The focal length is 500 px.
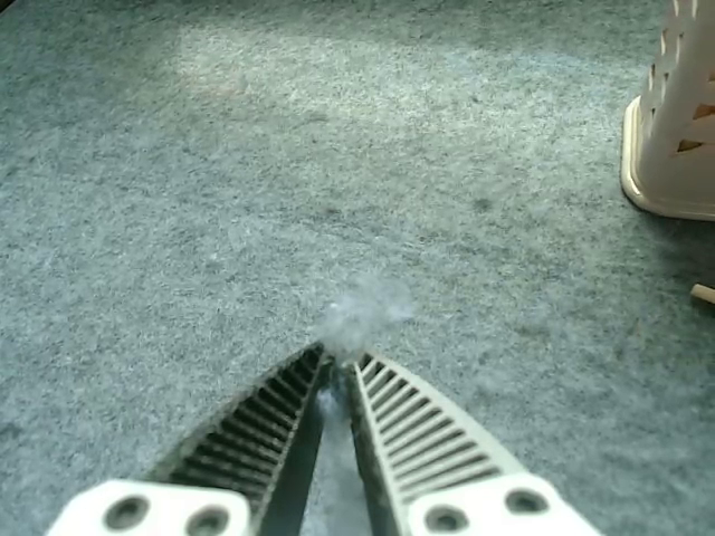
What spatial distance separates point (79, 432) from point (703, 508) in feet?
0.716

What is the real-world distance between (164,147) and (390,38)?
0.477 ft

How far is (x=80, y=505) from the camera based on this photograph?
73 mm

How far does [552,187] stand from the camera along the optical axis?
22.1cm

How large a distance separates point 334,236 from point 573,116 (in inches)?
5.03

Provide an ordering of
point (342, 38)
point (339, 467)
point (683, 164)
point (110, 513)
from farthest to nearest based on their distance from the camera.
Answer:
point (342, 38) > point (683, 164) > point (339, 467) > point (110, 513)

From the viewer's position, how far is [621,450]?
162mm

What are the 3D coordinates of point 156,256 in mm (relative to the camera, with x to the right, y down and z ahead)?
(-95, -5, 241)

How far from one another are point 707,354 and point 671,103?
3.41 inches

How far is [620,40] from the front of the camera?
0.863 feet

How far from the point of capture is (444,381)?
184 millimetres

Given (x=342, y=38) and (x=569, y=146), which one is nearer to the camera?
(x=569, y=146)

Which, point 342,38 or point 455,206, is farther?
point 342,38

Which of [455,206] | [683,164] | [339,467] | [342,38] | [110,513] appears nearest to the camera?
[110,513]

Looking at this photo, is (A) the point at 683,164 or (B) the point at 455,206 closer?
(A) the point at 683,164

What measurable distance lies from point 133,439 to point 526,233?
0.579 feet

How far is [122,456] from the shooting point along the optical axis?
0.191 m

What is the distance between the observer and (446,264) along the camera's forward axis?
209mm

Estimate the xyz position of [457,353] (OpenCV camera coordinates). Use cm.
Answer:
(3.8, 3.2, 18.9)

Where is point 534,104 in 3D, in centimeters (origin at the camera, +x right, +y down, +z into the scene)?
(8.8, -8.1, 25.0)

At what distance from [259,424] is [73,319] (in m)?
0.170

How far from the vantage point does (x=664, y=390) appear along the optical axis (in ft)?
0.555

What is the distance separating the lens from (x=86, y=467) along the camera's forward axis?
19.1 cm
